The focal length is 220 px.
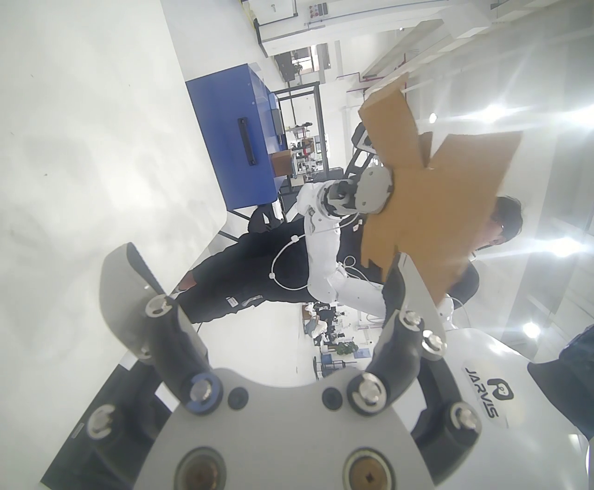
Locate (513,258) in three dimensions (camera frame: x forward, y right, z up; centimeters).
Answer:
(410.1, 443.5, -27.9)

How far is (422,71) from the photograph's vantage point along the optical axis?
553.2cm

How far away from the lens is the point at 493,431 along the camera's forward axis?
0.841 ft

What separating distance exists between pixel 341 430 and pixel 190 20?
3195 millimetres

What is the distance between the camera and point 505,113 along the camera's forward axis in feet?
12.11

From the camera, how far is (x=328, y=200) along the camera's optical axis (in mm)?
361

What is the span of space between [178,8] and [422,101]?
6144 millimetres

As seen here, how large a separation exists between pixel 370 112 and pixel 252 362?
2805 millimetres

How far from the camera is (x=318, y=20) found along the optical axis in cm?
451.8

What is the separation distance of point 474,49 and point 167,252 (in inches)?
268.64

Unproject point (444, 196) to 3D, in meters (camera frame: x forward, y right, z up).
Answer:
(0.193, 0.139, 0.043)

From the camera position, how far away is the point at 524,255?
3955 mm

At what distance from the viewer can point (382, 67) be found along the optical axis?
20.364 ft

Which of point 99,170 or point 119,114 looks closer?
point 99,170

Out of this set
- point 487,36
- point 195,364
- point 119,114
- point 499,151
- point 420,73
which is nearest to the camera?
point 195,364

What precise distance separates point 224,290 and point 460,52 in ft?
22.75

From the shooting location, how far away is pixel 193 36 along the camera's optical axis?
2080 millimetres

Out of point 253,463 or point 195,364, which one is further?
point 195,364

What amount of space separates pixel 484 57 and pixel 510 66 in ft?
2.18

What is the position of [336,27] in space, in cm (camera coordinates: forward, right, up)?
(451.2, 104.5, 468.9)

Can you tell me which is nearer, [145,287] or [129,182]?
[145,287]

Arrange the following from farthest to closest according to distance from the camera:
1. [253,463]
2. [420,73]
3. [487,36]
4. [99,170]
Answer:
1. [420,73]
2. [487,36]
3. [99,170]
4. [253,463]

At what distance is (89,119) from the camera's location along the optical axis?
0.28 metres
